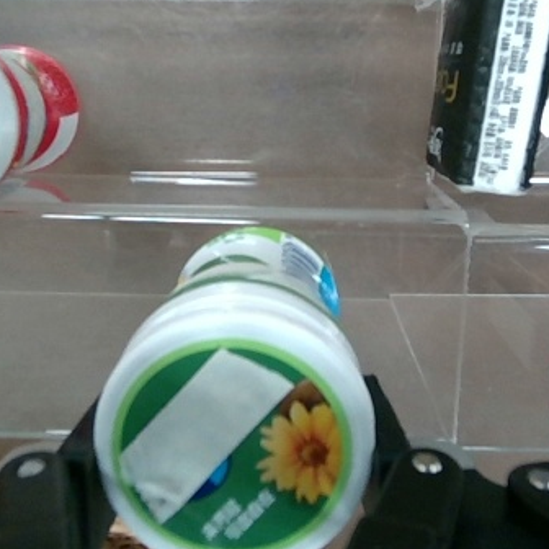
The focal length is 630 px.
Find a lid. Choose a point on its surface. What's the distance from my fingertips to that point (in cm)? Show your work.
Where the fingertips would meet: at (247, 402), depth ≈ 15.5 cm
Lid: at (234, 487), depth ≈ 11.8 cm
Ahead = object depth − fingertip depth = 11.8 − 15.5 = -3.7 cm
Right of the fingertips ≈ 0.0 cm
Down from the fingertips ≈ 0.4 cm
Total distance = √(ahead² + right² + down²) = √((-3.7)² + 0.0² + 0.4²) = 3.7 cm
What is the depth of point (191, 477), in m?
0.118
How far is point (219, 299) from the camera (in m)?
0.122
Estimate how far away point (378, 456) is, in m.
0.118
